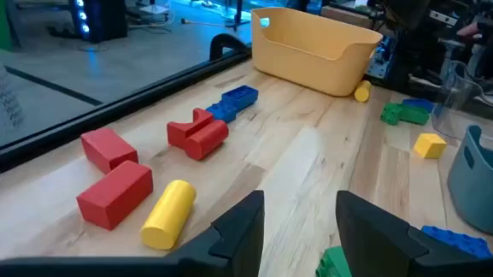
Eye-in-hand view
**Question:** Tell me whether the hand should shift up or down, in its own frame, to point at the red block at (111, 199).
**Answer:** down

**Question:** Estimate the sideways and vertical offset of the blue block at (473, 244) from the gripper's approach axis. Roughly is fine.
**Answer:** 19 cm right and 12 cm down

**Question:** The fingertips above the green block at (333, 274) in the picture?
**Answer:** yes

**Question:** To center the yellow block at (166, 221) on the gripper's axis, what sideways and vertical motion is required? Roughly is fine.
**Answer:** 10 cm left and 8 cm down

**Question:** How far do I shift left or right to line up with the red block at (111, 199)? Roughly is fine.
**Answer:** 15 cm left

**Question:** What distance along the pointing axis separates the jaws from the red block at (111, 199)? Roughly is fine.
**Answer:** 12 cm

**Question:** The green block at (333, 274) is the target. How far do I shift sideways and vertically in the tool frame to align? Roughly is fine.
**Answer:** 4 cm right and 11 cm down

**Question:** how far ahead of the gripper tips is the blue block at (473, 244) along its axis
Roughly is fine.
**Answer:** 14 cm

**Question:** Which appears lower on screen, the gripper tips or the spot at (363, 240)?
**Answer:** the spot at (363, 240)

